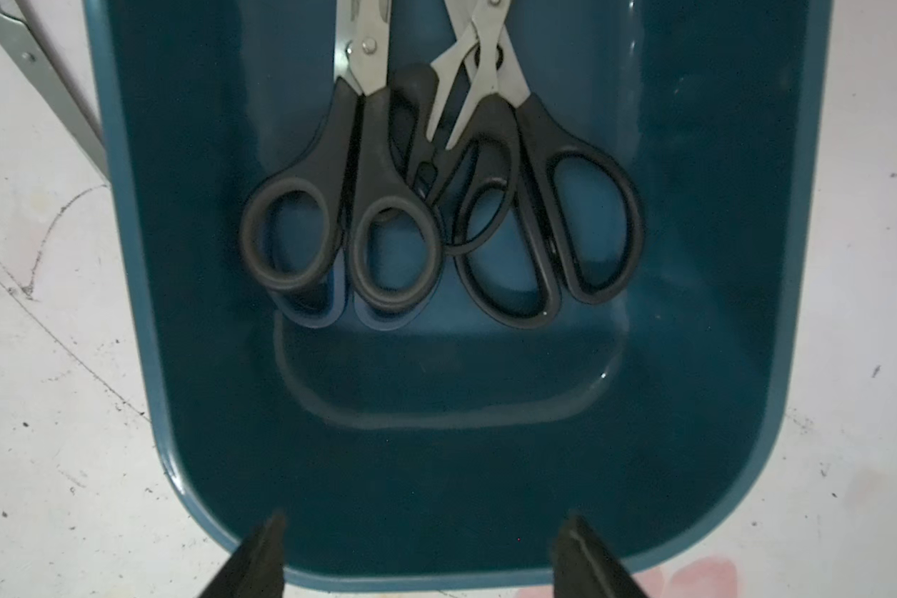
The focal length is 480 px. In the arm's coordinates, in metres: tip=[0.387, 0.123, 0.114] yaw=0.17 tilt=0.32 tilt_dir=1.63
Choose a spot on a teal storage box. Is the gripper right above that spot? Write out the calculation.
Teal storage box: at (737, 223)
Spot straight below the gripper: (408, 374)
Offset right in the image ≈ 0.088 m
Offset up in the image ≈ 0.058 m
Image right, in the arm's axes = (cos(yaw), sin(yaw)) = (cos(0.17), sin(0.17)) = (0.986, 0.169)
Image up, in the arm's axes = (-sin(yaw), cos(yaw)) = (-0.169, 0.986)
Move = offset right × image right + offset up × image up = 0.088 × (0.986, 0.169) + 0.058 × (-0.169, 0.986) = (0.077, 0.072) m
Target = tip + move = (0.387, 0.123) + (0.077, 0.072) = (0.464, 0.195) m
Distance to move = √(0.077² + 0.072²) = 0.105 m
Lined up (within 0.02 m)? 0.105 ≥ 0.02, so no
